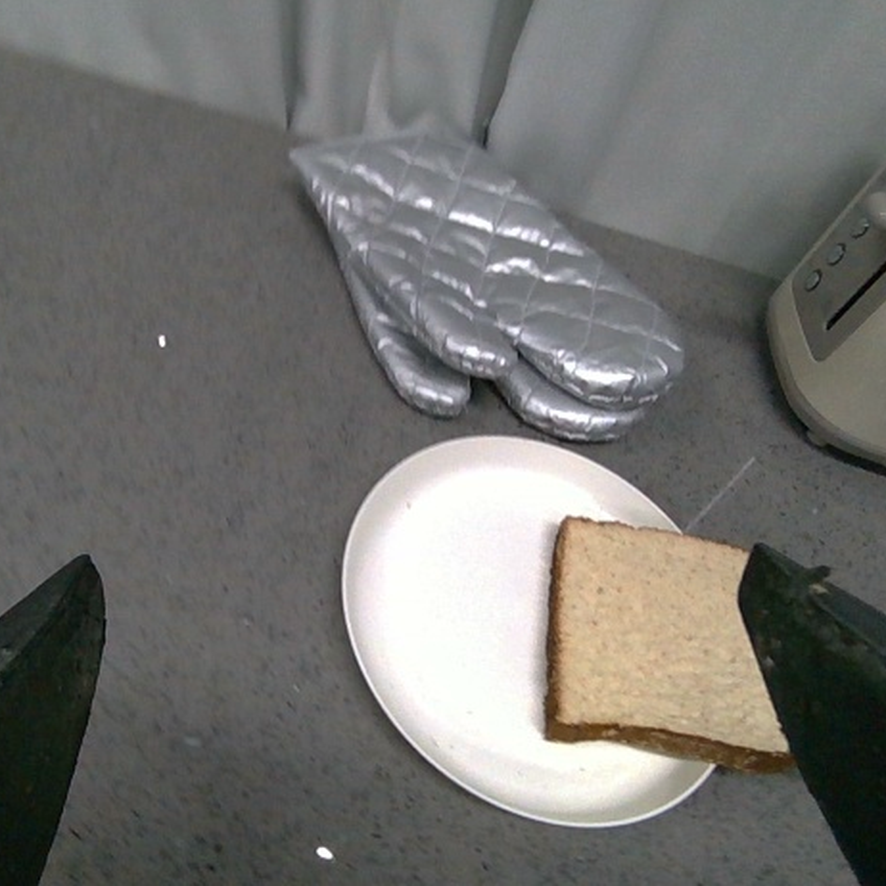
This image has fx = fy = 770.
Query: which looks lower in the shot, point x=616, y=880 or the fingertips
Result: Point x=616, y=880.
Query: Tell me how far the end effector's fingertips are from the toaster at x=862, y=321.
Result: 449 millimetres.
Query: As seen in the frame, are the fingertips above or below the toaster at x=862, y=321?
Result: Below.
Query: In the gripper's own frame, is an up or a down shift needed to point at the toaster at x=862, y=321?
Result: Down.
